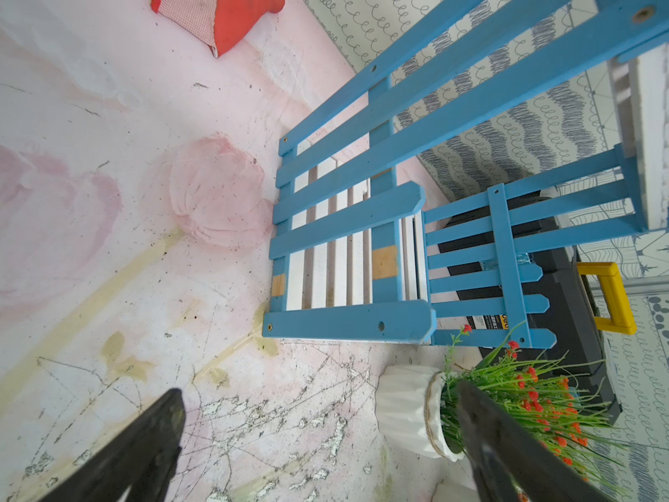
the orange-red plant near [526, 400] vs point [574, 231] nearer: The orange-red plant near [526, 400]
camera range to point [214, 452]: 22 centimetres
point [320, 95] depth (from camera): 40 centimetres
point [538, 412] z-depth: 27 centimetres
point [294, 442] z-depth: 27 centimetres
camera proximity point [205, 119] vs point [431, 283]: Point [205, 119]
